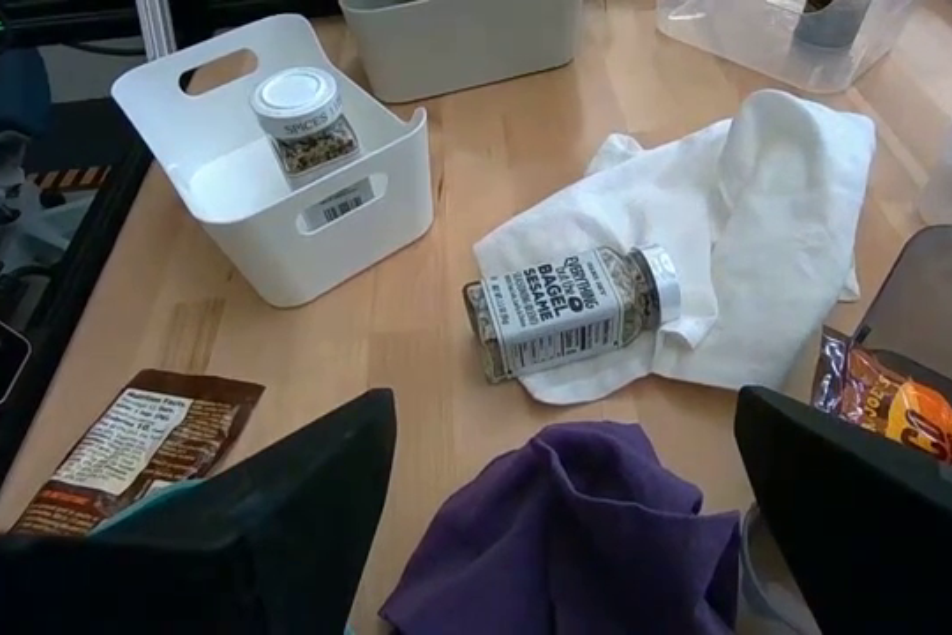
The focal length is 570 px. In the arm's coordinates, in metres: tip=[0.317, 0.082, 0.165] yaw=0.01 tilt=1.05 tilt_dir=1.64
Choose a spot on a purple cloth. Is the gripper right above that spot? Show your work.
Purple cloth: at (565, 512)
Where the gripper would land: (572, 576)
Gap right in the picture ≈ -0.001 m
Gap up in the picture ≈ 0.018 m
Picture right, in the arm's axes = (cos(yaw), sin(yaw)) = (cos(0.01), sin(0.01)) = (1.000, 0.010)
Picture up, in the arm's axes = (-sin(yaw), cos(yaw)) = (-0.010, 1.000)
Move = gap right × picture right + gap up × picture up = -0.001 × (1.000, 0.010) + 0.018 × (-0.010, 1.000) = (-0.001, 0.018) m
New position = tip + move = (0.317, 0.082) + (-0.001, 0.018) = (0.316, 0.100) m
Distance to move = √((-0.001)² + 0.018²) = 0.018 m
Lined up (within 0.02 m)? 0.018 < 0.02, so yes
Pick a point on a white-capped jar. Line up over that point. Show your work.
White-capped jar: at (307, 120)
Where the gripper would land: (572, 576)
Gap right in the picture ≈ -0.119 m
Gap up in the picture ≈ 0.204 m
Picture right, in the arm's axes = (cos(yaw), sin(yaw)) = (cos(0.01), sin(0.01)) = (1.000, 0.010)
Picture up, in the arm's axes = (-sin(yaw), cos(yaw)) = (-0.010, 1.000)
Move = gap right × picture right + gap up × picture up = -0.119 × (1.000, 0.010) + 0.204 × (-0.010, 1.000) = (-0.121, 0.203) m
New position = tip + move = (0.317, 0.082) + (-0.121, 0.203) = (0.196, 0.285) m
Distance to move = √((-0.121)² + 0.203²) = 0.236 m
Lined up already (within 0.02 m)? 0.236 ≥ 0.02, so no
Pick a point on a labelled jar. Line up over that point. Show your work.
Labelled jar: at (577, 309)
Where the gripper would land: (572, 576)
Gap right in the picture ≈ 0.010 m
Gap up in the picture ≈ 0.127 m
Picture right, in the arm's axes = (cos(yaw), sin(yaw)) = (cos(0.01), sin(0.01)) = (1.000, 0.010)
Picture up, in the arm's axes = (-sin(yaw), cos(yaw)) = (-0.010, 1.000)
Move = gap right × picture right + gap up × picture up = 0.010 × (1.000, 0.010) + 0.127 × (-0.010, 1.000) = (0.009, 0.127) m
New position = tip + move = (0.317, 0.082) + (0.009, 0.127) = (0.326, 0.209) m
Distance to move = √(0.009² + 0.127²) = 0.127 m
Lined up already (within 0.02 m)? 0.127 ≥ 0.02, so no
